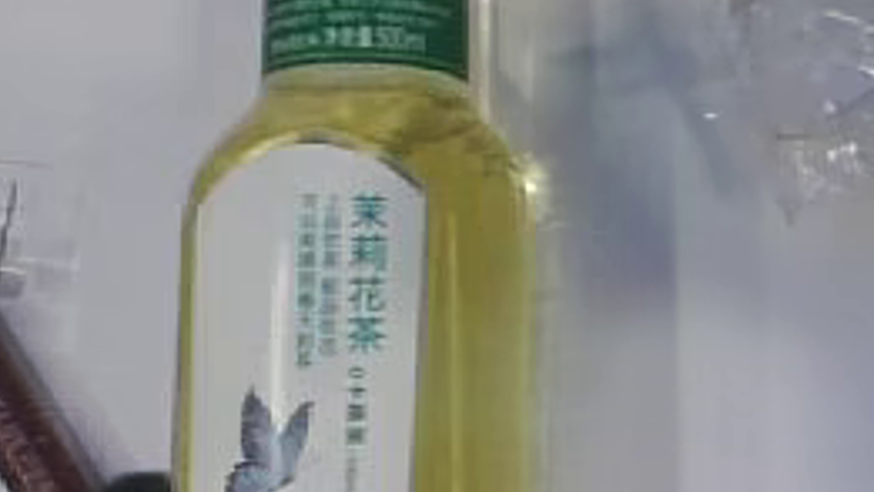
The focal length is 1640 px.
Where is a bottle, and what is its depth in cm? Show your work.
Location: (356, 463)
Opposite edges: (181, 344), (536, 341)
Apparent size = sqrt((536 - 181)**2 + (344 - 341)**2) = 355 px
Actual size ~ 6.6 cm
Distance = focal length * actual size / apparent size = 1640 * 6.6 / 355 = 30.5 cm
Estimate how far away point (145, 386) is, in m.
0.357
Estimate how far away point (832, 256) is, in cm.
33.6
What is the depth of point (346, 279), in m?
0.288
